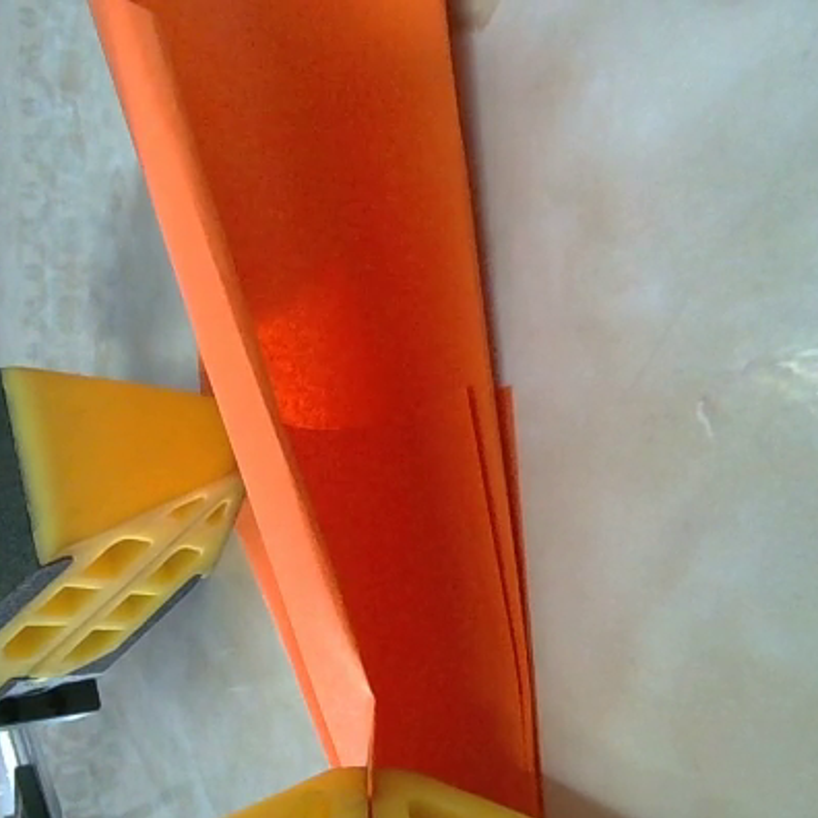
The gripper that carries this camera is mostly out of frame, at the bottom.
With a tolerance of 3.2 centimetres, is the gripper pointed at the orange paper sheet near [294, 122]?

Nope.

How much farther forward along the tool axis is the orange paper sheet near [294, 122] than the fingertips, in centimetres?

Approx. 3 centimetres.

